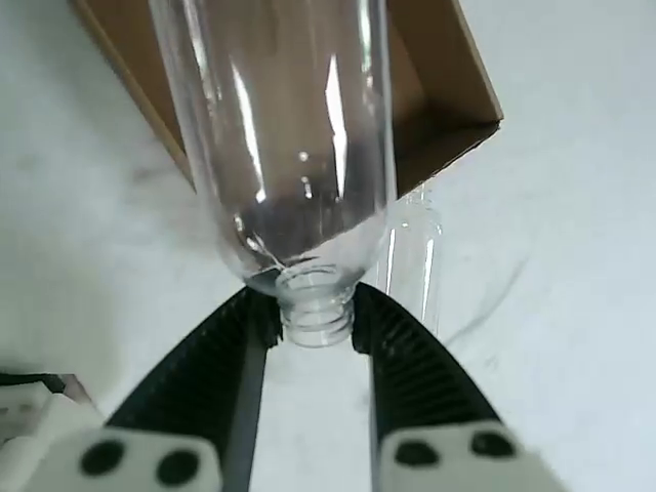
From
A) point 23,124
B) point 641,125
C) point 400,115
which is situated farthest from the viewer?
point 641,125

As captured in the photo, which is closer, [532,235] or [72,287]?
[72,287]

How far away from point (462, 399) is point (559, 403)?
322 mm

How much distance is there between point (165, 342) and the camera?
255 millimetres

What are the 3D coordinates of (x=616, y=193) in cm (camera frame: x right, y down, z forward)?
(22.2, -3.5, 35.3)

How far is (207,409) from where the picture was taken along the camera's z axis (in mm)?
86

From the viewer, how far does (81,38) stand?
0.745ft

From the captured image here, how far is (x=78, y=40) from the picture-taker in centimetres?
22.7

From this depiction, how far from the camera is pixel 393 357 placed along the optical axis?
0.10 m

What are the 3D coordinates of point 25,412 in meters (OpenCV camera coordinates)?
(-0.146, 0.085, 0.229)

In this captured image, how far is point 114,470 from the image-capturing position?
0.07m

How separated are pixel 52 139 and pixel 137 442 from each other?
7.89 inches

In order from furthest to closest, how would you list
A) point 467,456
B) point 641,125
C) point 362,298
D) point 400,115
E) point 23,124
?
point 641,125 → point 400,115 → point 23,124 → point 362,298 → point 467,456

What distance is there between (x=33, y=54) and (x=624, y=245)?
40.7 cm

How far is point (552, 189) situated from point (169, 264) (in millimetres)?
264

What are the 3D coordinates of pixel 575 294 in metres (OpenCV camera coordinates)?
(0.189, 0.041, 0.349)

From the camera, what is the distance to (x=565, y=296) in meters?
0.35

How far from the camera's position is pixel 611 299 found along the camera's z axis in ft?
1.19

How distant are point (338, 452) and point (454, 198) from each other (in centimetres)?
18.0

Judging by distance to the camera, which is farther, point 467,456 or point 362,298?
point 362,298

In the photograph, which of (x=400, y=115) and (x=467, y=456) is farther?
(x=400, y=115)

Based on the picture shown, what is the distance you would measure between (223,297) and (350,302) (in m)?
0.15

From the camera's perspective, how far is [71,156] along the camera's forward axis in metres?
0.23
